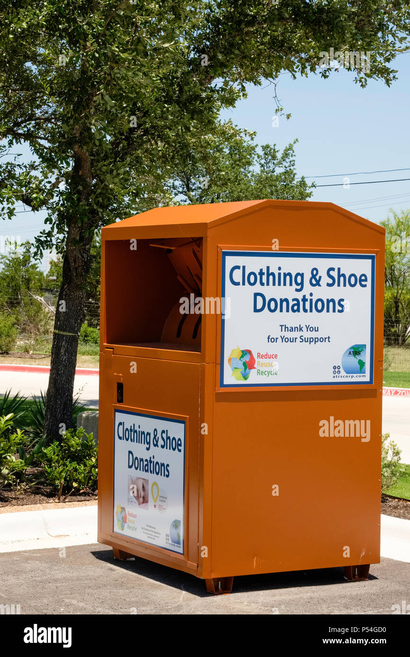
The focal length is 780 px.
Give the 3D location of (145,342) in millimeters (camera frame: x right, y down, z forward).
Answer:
(-479, 112, 6227)

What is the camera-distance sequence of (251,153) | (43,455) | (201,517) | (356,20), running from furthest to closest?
(251,153) → (356,20) → (43,455) → (201,517)

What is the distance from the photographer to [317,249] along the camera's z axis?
5.22 meters

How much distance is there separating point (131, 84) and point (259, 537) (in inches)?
197

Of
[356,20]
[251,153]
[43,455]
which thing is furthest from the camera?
[251,153]

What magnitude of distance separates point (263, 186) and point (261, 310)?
33.4m

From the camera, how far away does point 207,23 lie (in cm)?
948

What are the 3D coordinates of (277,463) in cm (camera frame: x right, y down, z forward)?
(47, 88, 507)

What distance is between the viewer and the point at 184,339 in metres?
5.92

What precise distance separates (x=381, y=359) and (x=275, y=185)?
33707 millimetres

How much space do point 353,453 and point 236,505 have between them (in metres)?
0.92

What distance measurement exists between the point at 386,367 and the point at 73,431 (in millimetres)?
21145

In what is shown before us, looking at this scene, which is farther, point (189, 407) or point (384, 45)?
point (384, 45)

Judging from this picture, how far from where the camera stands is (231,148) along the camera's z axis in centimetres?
1396

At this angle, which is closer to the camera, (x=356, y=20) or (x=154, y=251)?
(x=154, y=251)

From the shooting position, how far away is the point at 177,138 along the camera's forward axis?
31.5 feet

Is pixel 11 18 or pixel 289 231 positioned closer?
pixel 289 231

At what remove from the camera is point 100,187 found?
8.66 m

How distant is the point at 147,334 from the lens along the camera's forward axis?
6.27 metres

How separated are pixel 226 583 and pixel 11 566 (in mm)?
1614

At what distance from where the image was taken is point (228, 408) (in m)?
4.93

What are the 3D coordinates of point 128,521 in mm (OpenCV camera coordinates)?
(-546, 1379, 5559)

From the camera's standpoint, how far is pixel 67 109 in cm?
814
